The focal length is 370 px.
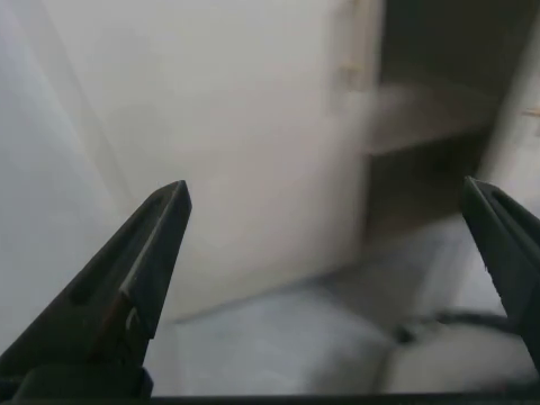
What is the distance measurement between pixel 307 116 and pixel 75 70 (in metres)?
0.291

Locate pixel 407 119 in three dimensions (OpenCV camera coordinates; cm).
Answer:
(23.3, -13.9, 59.7)

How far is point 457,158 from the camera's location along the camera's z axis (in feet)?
2.318

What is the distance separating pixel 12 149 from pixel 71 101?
131 millimetres

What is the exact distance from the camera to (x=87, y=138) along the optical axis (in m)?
0.462

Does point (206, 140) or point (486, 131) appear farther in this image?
point (486, 131)

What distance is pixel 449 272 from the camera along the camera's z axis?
3.035 feet

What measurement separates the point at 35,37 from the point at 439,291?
0.924 meters

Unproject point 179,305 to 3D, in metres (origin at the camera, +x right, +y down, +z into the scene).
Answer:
(-0.177, 0.204, 0.732)

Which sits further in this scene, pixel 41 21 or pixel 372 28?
pixel 372 28

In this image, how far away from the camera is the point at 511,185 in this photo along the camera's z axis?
2.540 ft

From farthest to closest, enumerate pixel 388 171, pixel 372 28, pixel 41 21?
1. pixel 388 171
2. pixel 372 28
3. pixel 41 21

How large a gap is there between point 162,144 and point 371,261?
2.191 feet

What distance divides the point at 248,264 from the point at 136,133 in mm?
341

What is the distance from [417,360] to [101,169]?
53.4 centimetres

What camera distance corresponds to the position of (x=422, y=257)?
967mm

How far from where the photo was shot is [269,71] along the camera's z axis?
0.471m

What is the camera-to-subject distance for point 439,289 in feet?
2.929

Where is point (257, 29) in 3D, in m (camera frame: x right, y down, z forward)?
(-0.014, -0.205, 0.435)

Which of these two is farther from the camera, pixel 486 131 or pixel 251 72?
pixel 486 131

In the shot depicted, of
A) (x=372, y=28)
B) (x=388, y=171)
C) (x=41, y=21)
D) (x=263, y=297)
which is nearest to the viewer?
(x=41, y=21)

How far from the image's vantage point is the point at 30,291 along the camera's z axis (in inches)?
11.86

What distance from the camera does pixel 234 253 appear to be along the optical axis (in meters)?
0.679
